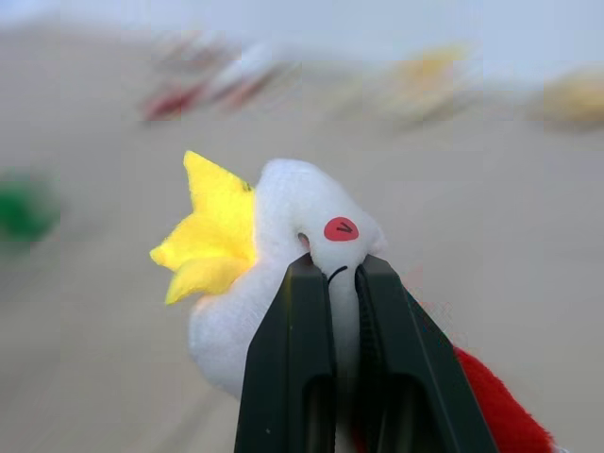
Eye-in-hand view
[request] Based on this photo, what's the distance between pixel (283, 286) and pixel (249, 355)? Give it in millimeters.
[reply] 17 mm
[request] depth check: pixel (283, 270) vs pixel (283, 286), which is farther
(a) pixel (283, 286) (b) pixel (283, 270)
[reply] b
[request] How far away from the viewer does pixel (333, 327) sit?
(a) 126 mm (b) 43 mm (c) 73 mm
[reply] c
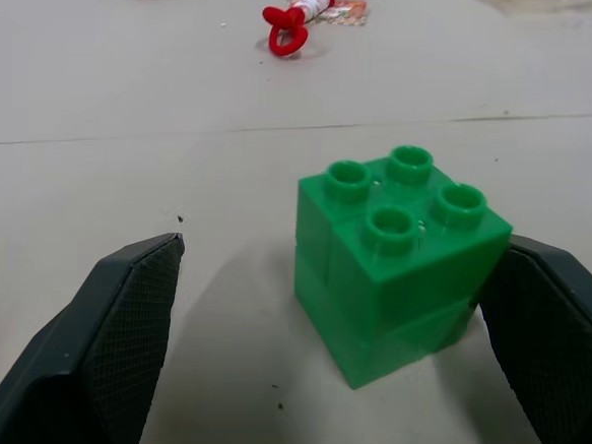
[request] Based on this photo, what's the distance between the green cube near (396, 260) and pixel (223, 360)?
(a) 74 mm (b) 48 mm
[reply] b
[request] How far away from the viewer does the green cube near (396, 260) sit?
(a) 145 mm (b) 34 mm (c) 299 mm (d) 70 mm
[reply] d
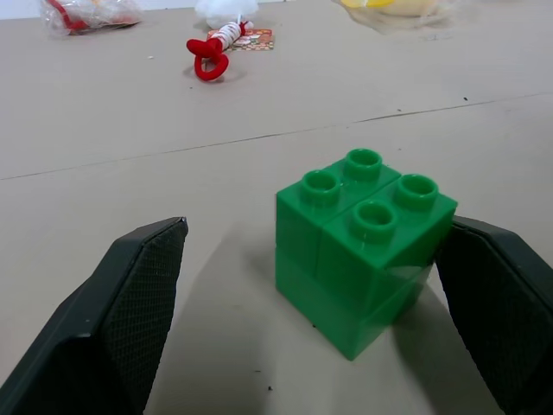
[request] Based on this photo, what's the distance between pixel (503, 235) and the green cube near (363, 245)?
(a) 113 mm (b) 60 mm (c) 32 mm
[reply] c
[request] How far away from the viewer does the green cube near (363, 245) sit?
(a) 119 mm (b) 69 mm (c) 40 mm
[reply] b
